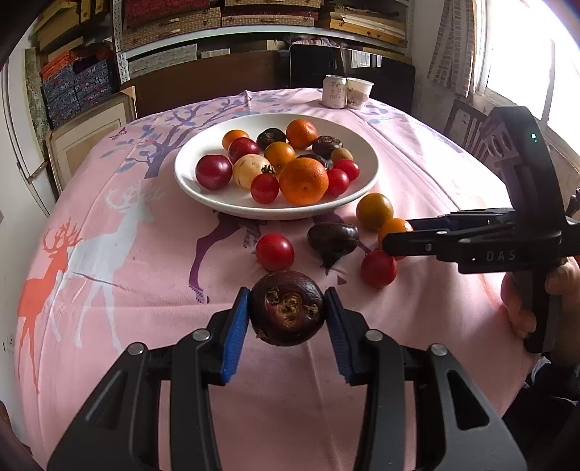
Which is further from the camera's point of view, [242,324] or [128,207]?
[128,207]

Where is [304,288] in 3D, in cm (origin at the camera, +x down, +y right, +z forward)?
(2.5, 0.9, 10.9)

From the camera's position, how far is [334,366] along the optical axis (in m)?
0.129

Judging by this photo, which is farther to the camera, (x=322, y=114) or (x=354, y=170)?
(x=322, y=114)

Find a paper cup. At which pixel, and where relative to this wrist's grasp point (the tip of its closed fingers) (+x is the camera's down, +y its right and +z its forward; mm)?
(359, 93), offset (-416, 191, 344)

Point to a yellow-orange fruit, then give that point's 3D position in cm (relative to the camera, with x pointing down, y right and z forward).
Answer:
(375, 211), at (-2.5, 8.2, 19.5)

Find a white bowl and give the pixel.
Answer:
(232,201)

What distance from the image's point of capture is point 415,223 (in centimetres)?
18.9

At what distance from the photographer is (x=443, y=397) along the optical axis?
40mm

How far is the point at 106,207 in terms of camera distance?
9.01 inches

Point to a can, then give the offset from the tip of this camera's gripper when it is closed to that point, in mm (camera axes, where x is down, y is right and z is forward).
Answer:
(334, 91), offset (-412, 121, 341)

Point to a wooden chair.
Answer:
(464, 123)

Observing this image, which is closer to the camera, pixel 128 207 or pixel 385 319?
pixel 385 319

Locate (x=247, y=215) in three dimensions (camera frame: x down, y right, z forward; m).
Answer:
(-0.020, -0.035, 0.193)

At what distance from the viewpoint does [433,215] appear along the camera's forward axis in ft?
0.761

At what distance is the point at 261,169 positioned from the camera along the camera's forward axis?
0.716 feet

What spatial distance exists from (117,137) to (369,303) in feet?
2.213

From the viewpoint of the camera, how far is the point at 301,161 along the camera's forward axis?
0.652ft

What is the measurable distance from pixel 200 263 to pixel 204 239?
29mm

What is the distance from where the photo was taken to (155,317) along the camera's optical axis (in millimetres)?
146

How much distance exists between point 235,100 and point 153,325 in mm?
591

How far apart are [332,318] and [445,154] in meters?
0.453

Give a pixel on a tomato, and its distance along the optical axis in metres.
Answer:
(274,252), 0.167 metres
